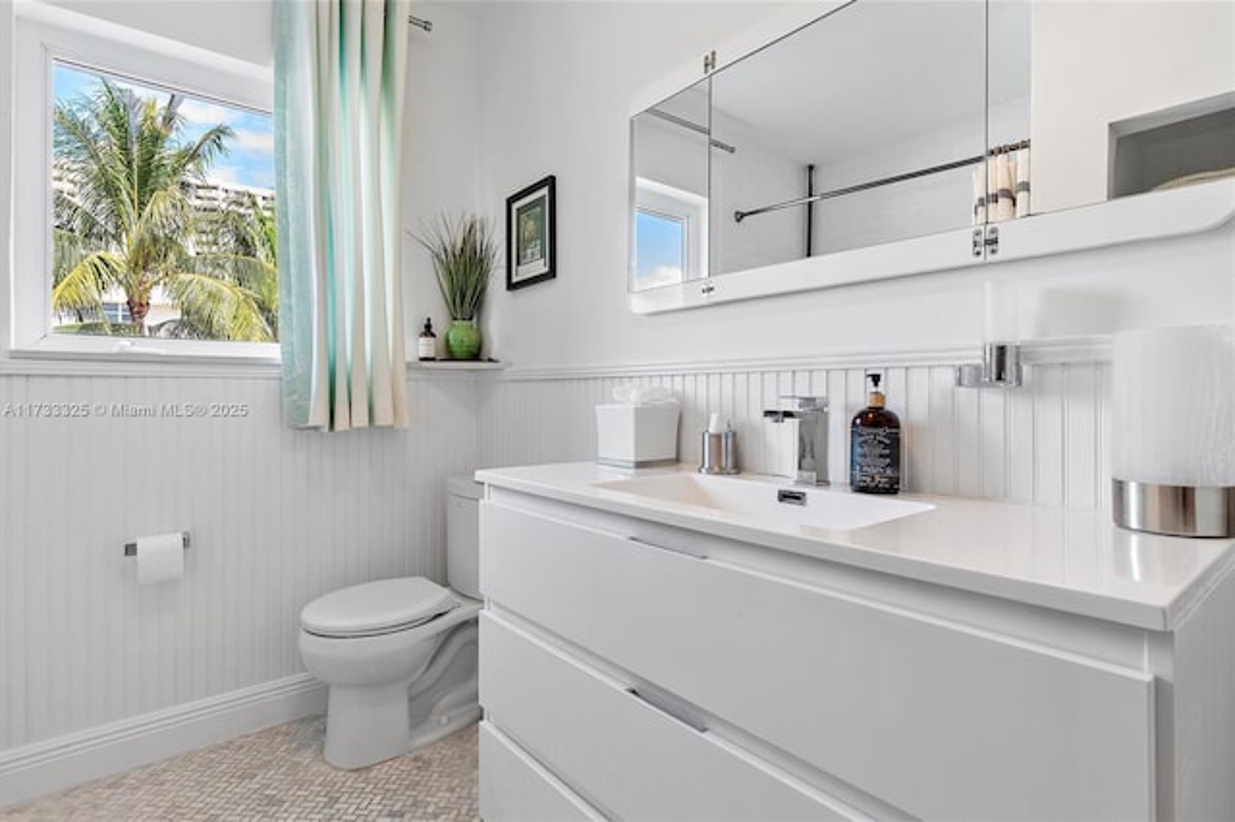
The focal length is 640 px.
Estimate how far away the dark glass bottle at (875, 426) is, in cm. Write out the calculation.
Opposite edges: (875, 372), (875, 494)
Physical size: about 21.8 cm
Apparent size = 494 - 372 = 122 px
Depth = focal length * physical size / apparent size = 640 * 21.8 / 122 = 114.4 cm
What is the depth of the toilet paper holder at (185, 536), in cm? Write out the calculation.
Opposite edges: (122, 548), (191, 539)
Physical size: about 19.0 cm
Apparent size = sqrt((191 - 122)^2 + (548 - 539)^2) = 70 px
Depth = focal length * physical size / apparent size = 640 * 19.0 / 70 = 173.7 cm
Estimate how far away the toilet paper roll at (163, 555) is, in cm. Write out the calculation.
Opposite edges: (160, 534), (160, 582)
Physical size: about 13.3 cm
Apparent size = 582 - 534 = 48 px
Depth = focal length * physical size / apparent size = 640 * 13.3 / 48 = 177.3 cm
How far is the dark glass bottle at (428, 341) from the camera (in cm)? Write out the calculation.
Opposite edges: (427, 317), (427, 361)
Physical size: about 15.6 cm
Apparent size = 361 - 317 = 44 px
Depth = focal length * physical size / apparent size = 640 * 15.6 / 44 = 226.9 cm
